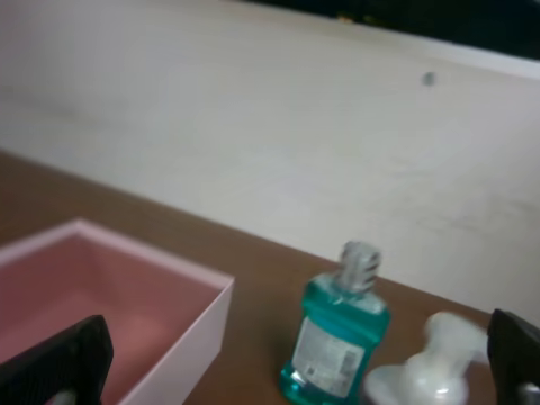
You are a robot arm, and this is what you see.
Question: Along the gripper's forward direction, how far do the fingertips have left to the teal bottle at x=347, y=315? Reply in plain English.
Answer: 16.2 cm ahead.

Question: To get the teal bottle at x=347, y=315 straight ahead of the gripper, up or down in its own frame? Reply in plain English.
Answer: It's down in the gripper's frame.

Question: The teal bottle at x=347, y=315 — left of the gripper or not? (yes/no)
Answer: No

